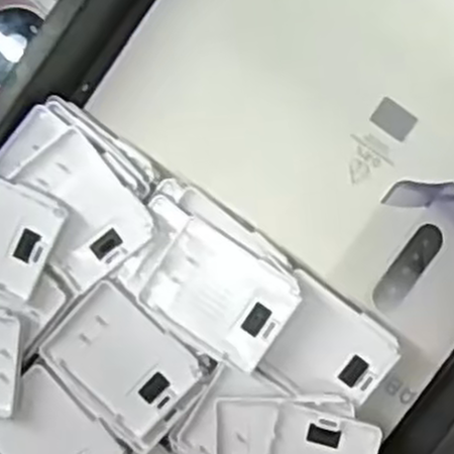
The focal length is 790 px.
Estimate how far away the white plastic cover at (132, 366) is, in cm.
50.6
